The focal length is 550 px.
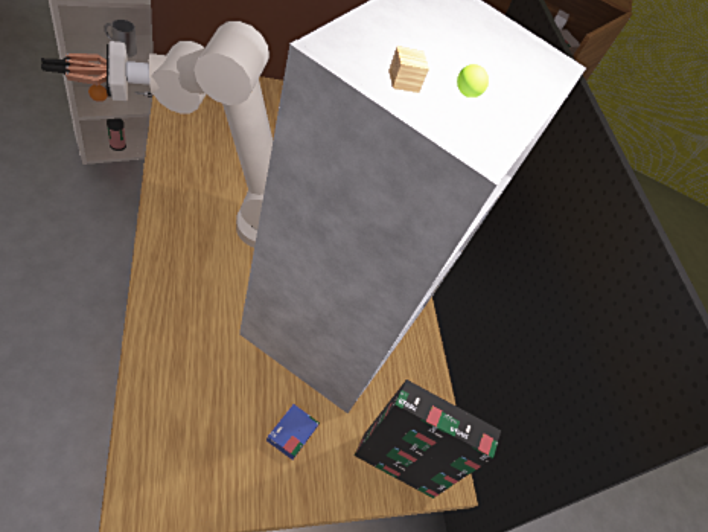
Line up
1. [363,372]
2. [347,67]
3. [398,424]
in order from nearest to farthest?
[347,67], [398,424], [363,372]

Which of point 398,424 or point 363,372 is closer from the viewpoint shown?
point 398,424

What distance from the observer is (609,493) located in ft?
7.083

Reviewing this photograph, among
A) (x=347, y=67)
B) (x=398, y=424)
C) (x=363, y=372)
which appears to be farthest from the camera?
(x=363, y=372)

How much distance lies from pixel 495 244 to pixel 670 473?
148.5 centimetres

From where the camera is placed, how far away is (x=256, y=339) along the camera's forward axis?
123.5 cm

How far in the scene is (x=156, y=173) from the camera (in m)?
1.477

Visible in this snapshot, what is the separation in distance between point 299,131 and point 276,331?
51.7 cm

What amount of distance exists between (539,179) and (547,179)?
3.6cm

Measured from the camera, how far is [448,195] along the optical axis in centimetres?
68.5

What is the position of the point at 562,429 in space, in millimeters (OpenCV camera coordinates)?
(523, 410, 1326)

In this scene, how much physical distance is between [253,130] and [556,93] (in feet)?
2.062

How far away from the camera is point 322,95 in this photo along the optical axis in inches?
27.70

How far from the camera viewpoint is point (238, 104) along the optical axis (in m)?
1.090

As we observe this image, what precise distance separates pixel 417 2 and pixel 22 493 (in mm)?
1763

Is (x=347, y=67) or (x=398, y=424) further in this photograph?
(x=398, y=424)

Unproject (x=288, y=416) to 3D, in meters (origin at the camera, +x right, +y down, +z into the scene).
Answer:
(-0.136, 0.315, 1.154)

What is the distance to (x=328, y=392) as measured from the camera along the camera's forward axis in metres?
1.205

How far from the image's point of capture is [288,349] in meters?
1.183

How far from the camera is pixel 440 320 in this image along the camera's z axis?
2067 millimetres

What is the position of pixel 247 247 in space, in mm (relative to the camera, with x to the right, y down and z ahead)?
(-266, -45, 1411)

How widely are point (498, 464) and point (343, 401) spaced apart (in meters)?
0.690
